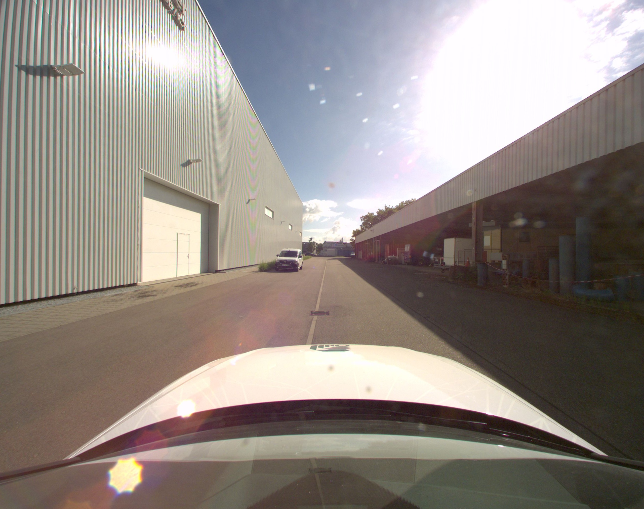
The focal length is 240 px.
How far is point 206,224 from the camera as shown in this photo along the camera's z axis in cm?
1539

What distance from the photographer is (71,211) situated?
668 cm

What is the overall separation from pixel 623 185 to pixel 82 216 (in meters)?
22.1

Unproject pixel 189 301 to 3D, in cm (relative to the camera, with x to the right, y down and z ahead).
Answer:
(-403, 140, 711)

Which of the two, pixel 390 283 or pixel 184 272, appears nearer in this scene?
pixel 390 283

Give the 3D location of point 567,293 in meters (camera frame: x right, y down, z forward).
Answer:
(7.20, 1.18, 7.21)

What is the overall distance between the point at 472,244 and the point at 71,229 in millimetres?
15284

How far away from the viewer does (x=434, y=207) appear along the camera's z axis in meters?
16.2

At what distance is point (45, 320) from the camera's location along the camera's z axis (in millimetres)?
4868

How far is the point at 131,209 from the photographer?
8.71m

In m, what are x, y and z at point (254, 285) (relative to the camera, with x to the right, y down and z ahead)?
(-3.21, 1.43, 10.72)

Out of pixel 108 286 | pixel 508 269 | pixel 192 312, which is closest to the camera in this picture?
pixel 192 312

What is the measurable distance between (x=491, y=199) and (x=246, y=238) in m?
19.4

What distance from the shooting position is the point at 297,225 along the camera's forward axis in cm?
5390

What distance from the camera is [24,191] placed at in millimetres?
5655

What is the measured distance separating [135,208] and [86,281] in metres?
3.00

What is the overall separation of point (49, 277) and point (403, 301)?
9.51 metres

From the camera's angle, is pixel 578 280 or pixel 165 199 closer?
pixel 578 280

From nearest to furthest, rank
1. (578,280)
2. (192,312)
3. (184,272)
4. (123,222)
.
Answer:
(192,312) → (578,280) → (123,222) → (184,272)

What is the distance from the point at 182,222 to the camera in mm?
12874

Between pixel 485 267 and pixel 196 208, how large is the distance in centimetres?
1521

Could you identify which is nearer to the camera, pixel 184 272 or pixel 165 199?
pixel 165 199

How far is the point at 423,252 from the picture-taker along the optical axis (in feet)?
79.8
